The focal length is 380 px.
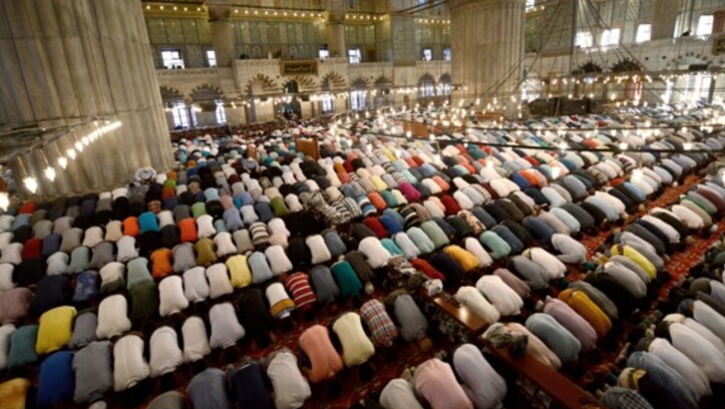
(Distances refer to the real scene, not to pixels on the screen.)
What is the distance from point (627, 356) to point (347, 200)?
19.6 ft

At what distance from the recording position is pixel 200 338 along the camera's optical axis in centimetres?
480

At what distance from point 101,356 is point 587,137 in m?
15.0

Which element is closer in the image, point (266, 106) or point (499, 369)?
point (499, 369)

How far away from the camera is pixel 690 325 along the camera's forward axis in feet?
14.1

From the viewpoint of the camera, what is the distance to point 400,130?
15195 millimetres

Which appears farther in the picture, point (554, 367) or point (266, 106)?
point (266, 106)

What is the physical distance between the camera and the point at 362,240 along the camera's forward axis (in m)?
6.81

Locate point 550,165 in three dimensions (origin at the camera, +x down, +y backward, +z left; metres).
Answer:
(-1.09, -10.63, -5.34)

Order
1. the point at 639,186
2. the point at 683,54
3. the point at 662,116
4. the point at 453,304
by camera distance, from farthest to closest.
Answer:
the point at 683,54 > the point at 662,116 > the point at 639,186 > the point at 453,304

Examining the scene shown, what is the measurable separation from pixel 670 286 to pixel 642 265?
0.83 metres

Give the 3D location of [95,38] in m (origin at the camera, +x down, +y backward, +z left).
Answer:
(-4.35, -10.05, 6.99)

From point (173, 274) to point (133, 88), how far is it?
716cm

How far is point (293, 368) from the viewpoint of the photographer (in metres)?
4.12

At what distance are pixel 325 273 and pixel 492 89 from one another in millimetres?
15248

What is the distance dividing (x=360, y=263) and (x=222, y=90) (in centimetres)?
1972

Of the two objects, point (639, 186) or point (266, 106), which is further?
point (266, 106)

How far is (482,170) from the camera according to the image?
10449 mm

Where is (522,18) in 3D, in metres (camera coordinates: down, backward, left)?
(-8.62, -17.39, -7.45)

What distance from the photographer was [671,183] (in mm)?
9712

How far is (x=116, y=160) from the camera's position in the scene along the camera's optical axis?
36.2 feet

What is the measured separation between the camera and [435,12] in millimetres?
29403

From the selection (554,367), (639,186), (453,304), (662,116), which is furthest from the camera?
(662,116)
